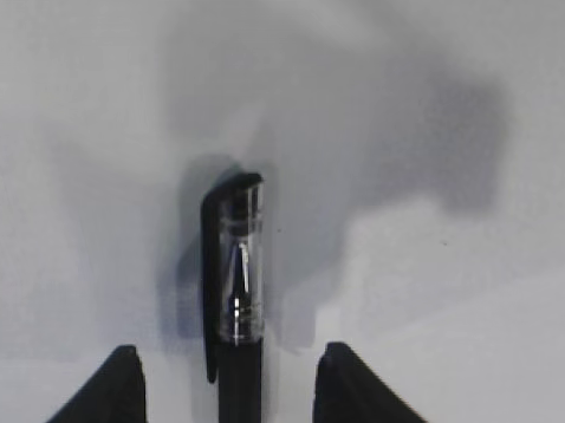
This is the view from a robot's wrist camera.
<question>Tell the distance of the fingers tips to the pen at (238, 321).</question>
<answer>10 millimetres</answer>
